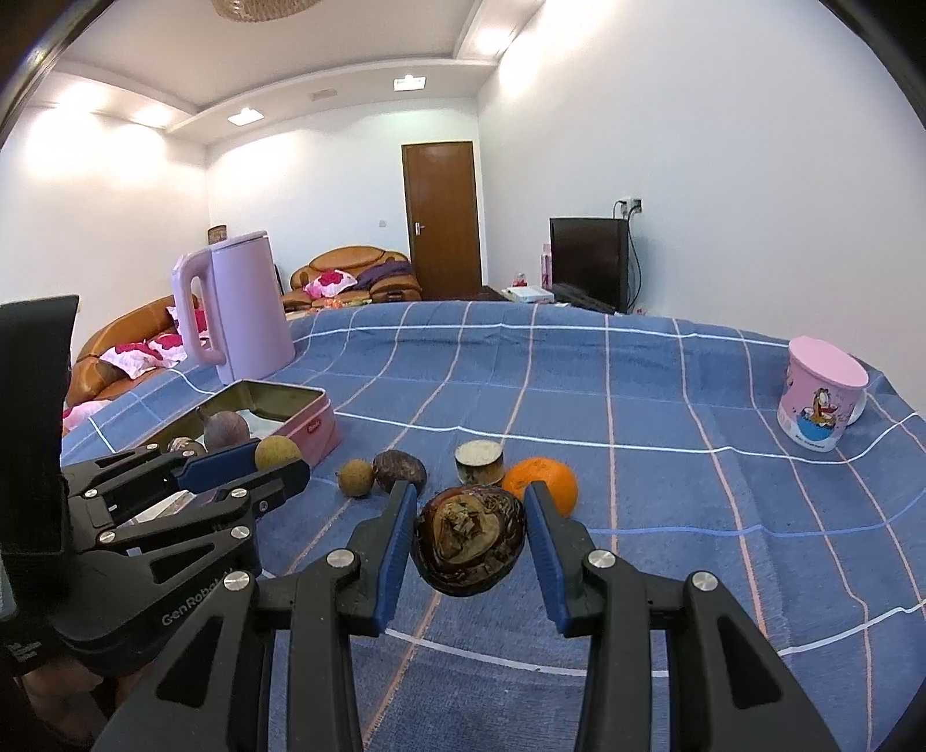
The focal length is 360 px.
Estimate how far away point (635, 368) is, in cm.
35.5
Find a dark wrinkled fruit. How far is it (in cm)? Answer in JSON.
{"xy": [470, 531], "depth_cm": 10.3}
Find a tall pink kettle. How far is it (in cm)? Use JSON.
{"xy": [246, 319], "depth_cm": 42.6}
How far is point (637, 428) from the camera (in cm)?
28.4
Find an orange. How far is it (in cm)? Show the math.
Location: (554, 474)
Edges: (510, 469), (577, 495)
Apparent size = √((577 − 510)² + (495 − 469)²) = 72 px
Physical size ≈ 4.3 cm
Depth = focal length × physical size / apparent size = 360 × 4.3 / 72 = 21.5 cm
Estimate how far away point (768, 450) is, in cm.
22.9
